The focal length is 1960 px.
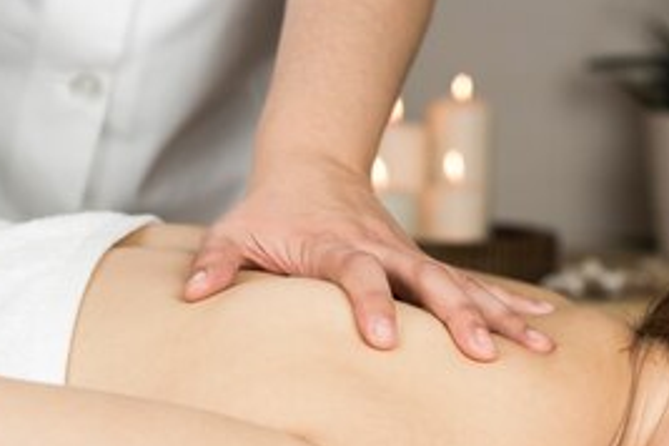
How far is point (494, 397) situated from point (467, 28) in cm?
251

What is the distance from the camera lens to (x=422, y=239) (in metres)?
3.11

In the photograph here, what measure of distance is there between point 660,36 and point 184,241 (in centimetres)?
225

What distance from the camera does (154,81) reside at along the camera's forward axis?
82.6 inches

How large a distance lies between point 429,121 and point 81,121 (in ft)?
4.09

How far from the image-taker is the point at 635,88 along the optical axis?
388 centimetres

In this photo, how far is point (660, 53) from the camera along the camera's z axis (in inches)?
153

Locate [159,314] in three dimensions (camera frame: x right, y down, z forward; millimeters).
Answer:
(-134, 70, 1499)

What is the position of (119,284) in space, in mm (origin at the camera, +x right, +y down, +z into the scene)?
(-171, 49, 1556)

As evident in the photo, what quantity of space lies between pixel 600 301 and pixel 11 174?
3.92ft

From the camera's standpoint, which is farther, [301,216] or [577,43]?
[577,43]

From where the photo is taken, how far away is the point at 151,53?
6.83ft

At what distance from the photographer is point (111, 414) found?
4.02ft

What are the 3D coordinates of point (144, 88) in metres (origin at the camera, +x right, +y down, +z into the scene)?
(-0.20, -0.14, 2.09)

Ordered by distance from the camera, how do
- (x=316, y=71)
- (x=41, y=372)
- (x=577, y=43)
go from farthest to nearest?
(x=577, y=43)
(x=316, y=71)
(x=41, y=372)

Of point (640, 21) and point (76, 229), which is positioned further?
point (640, 21)

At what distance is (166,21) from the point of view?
6.79 feet

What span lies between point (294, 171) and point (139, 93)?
465 mm

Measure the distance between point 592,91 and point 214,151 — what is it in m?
1.87

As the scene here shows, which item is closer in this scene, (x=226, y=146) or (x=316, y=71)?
(x=316, y=71)

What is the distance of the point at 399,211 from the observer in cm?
313

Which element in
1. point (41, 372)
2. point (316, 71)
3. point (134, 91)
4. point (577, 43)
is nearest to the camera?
point (41, 372)

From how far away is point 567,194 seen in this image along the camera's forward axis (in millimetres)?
3989
